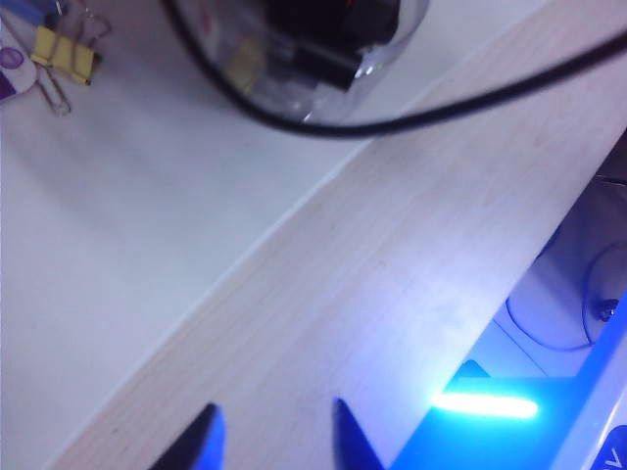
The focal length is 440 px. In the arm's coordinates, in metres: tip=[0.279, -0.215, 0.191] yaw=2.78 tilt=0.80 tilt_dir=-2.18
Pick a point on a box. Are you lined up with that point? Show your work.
Box: at (295, 59)
Going straight down, the gripper lands at: (229, 374)
Error right in the picture ≈ 0.000 m
Error up in the picture ≈ 0.083 m
Picture right, in the arm's axes = (cos(yaw), sin(yaw)) = (cos(2.78), sin(2.78)) = (-0.935, 0.354)
Picture up, in the arm's axes = (-sin(yaw), cos(yaw)) = (-0.354, -0.935)
Move = error right × picture right + error up × picture up = 0.000 × (-0.935, 0.354) + 0.083 × (-0.354, -0.935) = (-0.029, -0.078) m
New position = tip + move = (0.279, -0.215) + (-0.029, -0.078) = (0.250, -0.293) m
Distance to move = √((-0.029)² + (-0.078)²) = 0.083 m
Lined up (within 0.02 m)? 0.083 ≥ 0.02, so no
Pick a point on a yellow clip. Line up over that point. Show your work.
Yellow clip: at (64, 54)
Going straight down, the gripper lands at: (229, 374)
Error right in the picture ≈ -0.090 m
Error up in the picture ≈ 0.141 m
Picture right, in the arm's axes = (cos(yaw), sin(yaw)) = (cos(2.78), sin(2.78)) = (-0.935, 0.354)
Picture up, in the arm's axes = (-sin(yaw), cos(yaw)) = (-0.354, -0.935)
Move = error right × picture right + error up × picture up = -0.090 × (-0.935, 0.354) + 0.141 × (-0.354, -0.935) = (0.034, -0.164) m
New position = tip + move = (0.279, -0.215) + (0.034, -0.164) = (0.313, -0.379) m
Distance to move = √(0.034² + (-0.164)²) = 0.167 m
Lined up before moving (within 0.02 m)? 0.167 ≥ 0.02, so no
